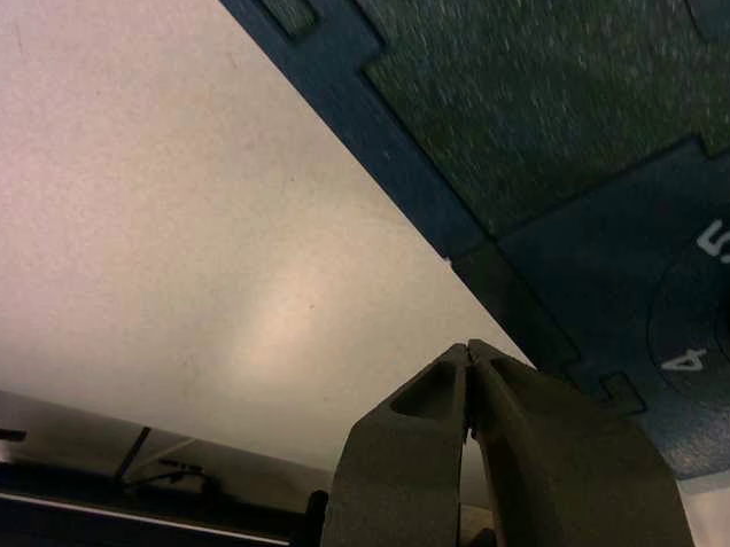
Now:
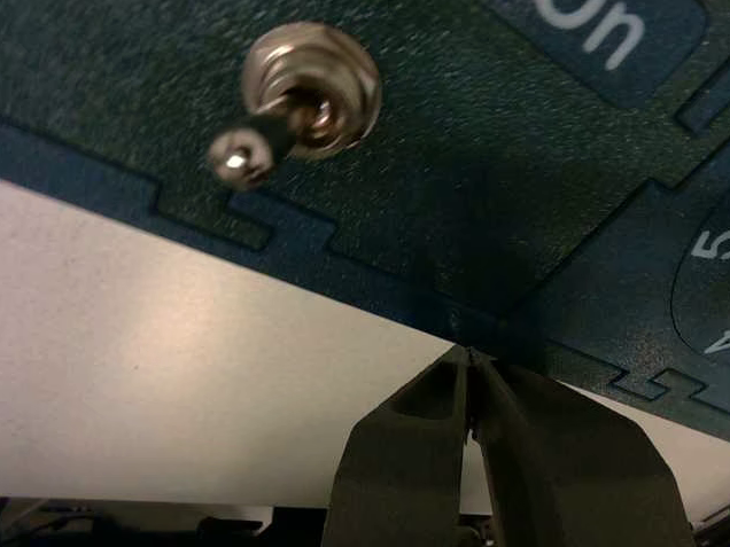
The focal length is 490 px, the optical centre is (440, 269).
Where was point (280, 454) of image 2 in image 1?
hidden
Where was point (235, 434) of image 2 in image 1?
[382, 394]
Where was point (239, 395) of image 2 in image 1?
[399, 349]
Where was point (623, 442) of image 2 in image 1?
on the gripper
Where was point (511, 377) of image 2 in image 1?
on the gripper
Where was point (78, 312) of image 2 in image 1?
[278, 236]
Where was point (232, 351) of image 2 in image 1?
[407, 297]
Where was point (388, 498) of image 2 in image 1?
on the gripper
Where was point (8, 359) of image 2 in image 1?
[204, 280]
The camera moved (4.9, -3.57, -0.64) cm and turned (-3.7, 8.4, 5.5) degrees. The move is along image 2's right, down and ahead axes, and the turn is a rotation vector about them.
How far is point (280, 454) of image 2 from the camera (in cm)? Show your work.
In image 1: hidden, so can't triangulate
Depth ~ 28.8 cm
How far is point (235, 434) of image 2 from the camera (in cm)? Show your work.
In image 1: (382, 394)
Lens distortion: small
Without the rotation = (382, 394) rotated by (3.7, -8.4, -5.5) degrees = (320, 372)
Shift in x = 320 - 235 = 85 px
Pixels from centre = 320 - 440 = -120 px
Depth = (focal length * move right - pixels from centre * move ahead) / shift = (490 * 4.9 - (-120) * (-0.64)) / 85 = (2401 - 76.8) / 85 = 2324.2 / 85 = 27.3 cm
